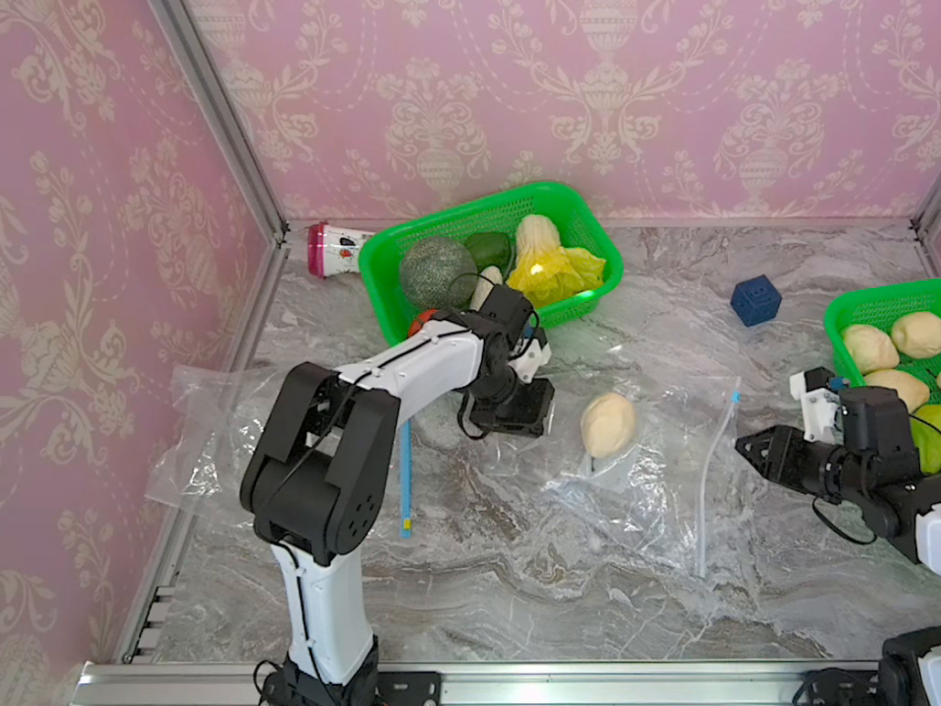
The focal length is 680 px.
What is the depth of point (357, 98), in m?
1.059
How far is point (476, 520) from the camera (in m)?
0.891
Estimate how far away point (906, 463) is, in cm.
68.0
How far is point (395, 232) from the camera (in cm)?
108.5
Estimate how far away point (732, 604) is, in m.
0.825
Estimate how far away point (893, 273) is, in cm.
115.7
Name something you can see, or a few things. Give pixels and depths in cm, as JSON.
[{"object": "cream pear outside bag", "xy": [872, 351], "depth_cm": 98.5}, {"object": "dark green melon", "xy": [438, 272], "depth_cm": 101.5}, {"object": "pink white bottle", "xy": [332, 250], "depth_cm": 109.4}, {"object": "pale cucumber", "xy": [485, 288], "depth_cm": 107.5}, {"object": "blue cube", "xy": [754, 299], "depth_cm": 105.6}, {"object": "green avocado", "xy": [488, 248], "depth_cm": 111.4}]
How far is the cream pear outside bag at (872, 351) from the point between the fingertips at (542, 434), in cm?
49.2
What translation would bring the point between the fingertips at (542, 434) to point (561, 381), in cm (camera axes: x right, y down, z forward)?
2.6, -6.2, 8.4
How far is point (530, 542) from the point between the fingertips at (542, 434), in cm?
14.1
